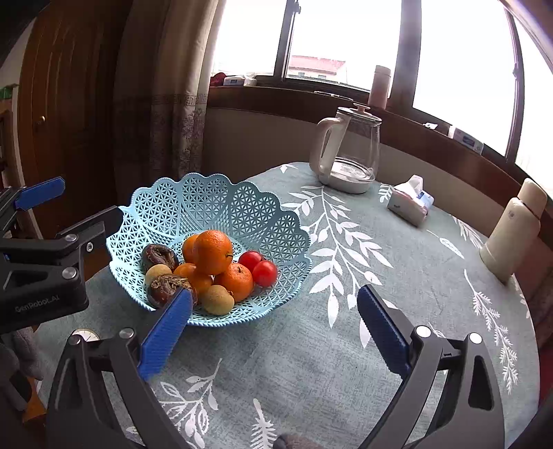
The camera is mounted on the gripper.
the light-blue lattice plastic basket at pixel (221, 197) depth from viewpoint - 296 mm
the teal leaf-print tablecloth at pixel (380, 276) distance from lens - 265 mm
viewer distance to pixel (256, 136) - 833 mm
pixel (403, 289) → pixel (330, 103) length - 641 mm
pixel (218, 208) distance to camera - 295 mm
